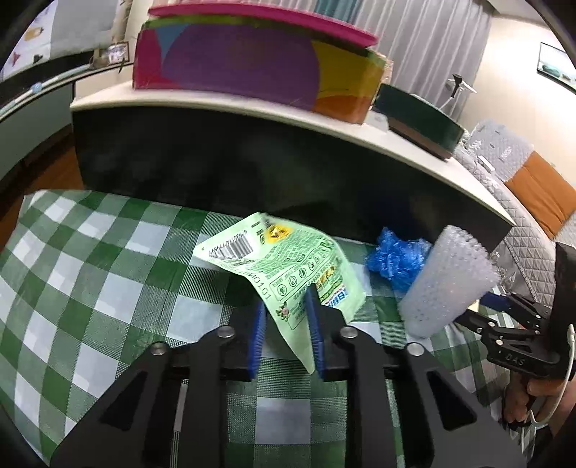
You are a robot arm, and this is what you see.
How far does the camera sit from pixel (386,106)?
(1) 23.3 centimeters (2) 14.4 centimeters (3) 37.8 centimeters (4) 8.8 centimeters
(1)
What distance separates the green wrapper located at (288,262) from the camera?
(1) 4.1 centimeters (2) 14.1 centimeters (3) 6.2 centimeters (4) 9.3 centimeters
(2)
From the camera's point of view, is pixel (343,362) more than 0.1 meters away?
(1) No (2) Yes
(1)
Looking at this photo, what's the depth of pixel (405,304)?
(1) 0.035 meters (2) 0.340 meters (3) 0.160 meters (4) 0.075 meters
(3)
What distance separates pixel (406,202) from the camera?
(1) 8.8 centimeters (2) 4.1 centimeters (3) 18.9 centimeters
(3)
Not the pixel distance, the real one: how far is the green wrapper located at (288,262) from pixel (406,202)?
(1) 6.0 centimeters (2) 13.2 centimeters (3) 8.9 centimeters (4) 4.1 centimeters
(2)
